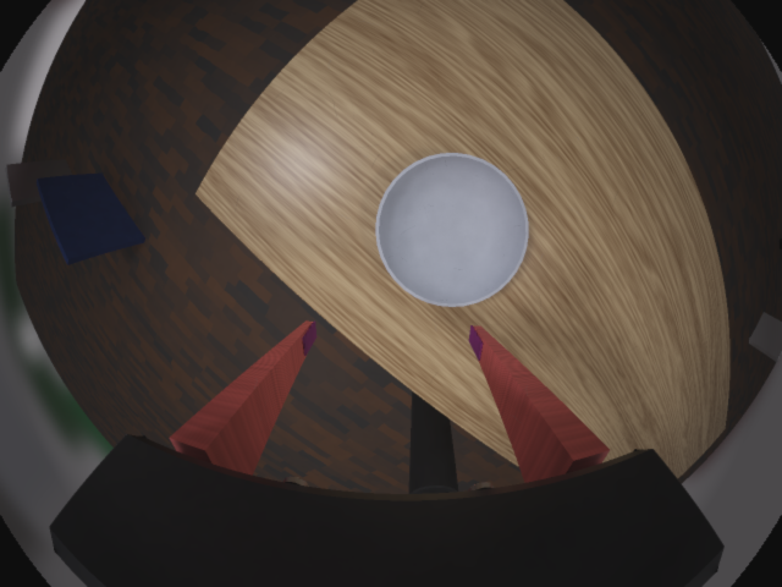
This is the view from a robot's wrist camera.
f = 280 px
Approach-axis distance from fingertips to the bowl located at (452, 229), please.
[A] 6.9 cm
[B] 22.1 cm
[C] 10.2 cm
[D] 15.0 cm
D

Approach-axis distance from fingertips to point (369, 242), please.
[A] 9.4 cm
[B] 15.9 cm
B

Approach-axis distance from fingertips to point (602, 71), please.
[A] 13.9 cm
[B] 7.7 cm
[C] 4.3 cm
A

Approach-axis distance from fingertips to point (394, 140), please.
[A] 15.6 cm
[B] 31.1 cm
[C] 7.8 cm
A

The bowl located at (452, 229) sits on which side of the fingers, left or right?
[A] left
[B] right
B

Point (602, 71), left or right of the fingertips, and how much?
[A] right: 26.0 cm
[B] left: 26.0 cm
A

